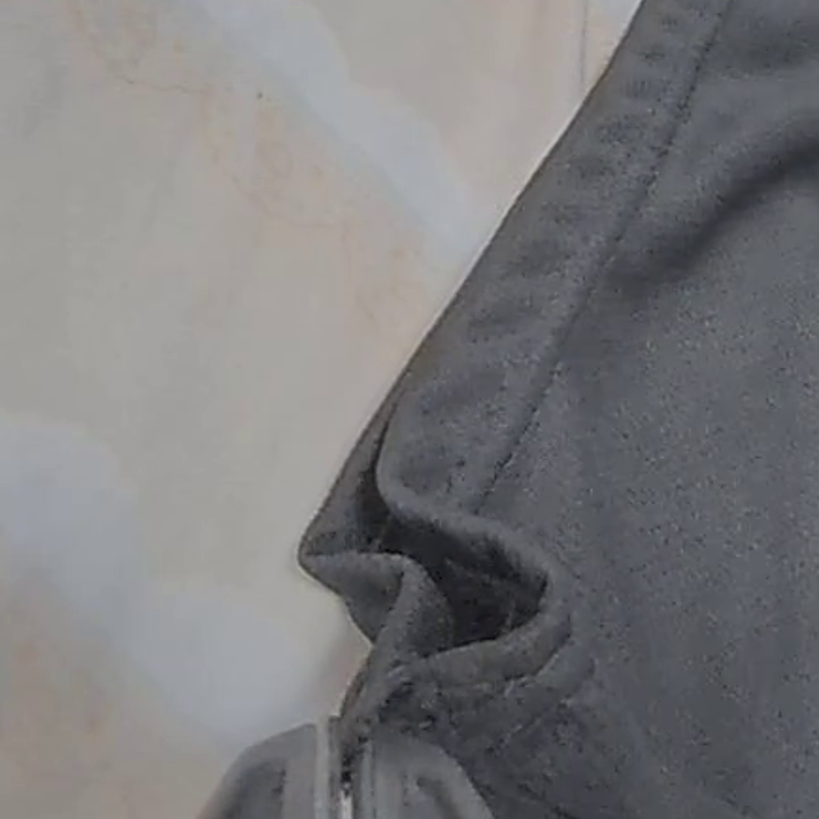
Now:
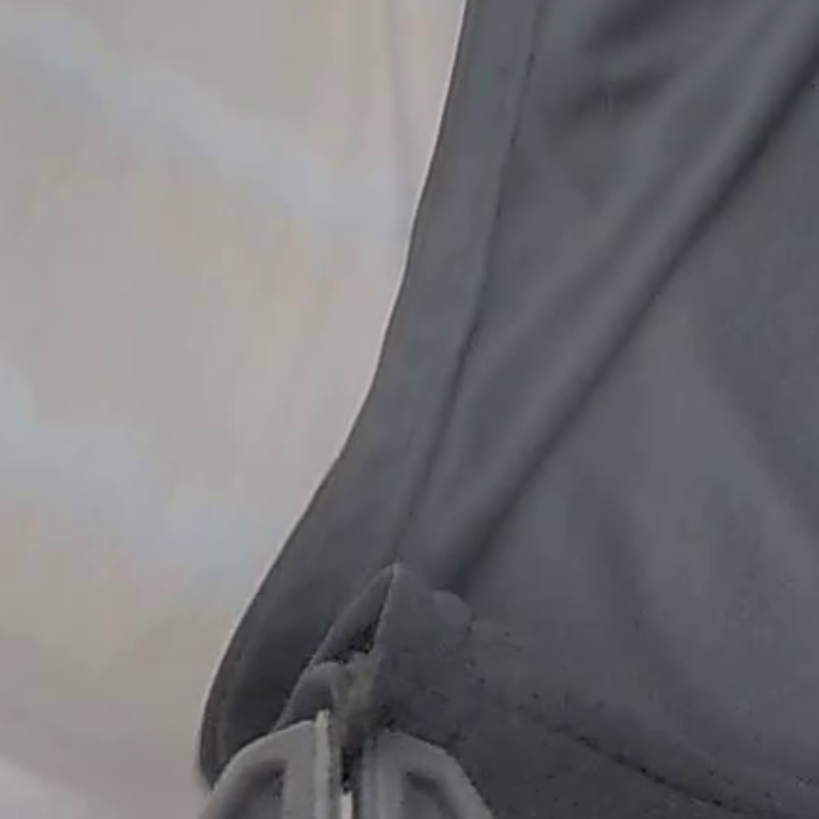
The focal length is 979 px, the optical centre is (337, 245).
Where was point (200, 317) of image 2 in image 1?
[256, 328]
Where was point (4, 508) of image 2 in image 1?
out of view
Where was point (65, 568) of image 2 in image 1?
out of view
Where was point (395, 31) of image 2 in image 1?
[570, 53]
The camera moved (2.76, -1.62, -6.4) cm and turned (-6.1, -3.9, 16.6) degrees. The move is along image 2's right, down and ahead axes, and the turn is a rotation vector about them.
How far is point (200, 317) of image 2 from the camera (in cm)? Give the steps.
Same point in image 1: (256, 328)
Lens distortion: small
Without the rotation = (256, 328) rotated by (6.1, 3.9, -16.6) degrees = (334, 235)
Disparity in x = 334 - 200 = 134 px
Pixels from centre = 334 - 337 = -3 px
Depth = (focal length × move right - pixels from centre × move ahead) / disparity = (979 × 2.76 - (-3) × (-6.4)) / 134 = (2702.04 - 19.2) / 134 = 2682.84 / 134 = 20.0 cm
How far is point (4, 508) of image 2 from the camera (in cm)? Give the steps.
Same point in image 1: out of view, so can't triangulate
Estimated depth ≈ 18.0 cm
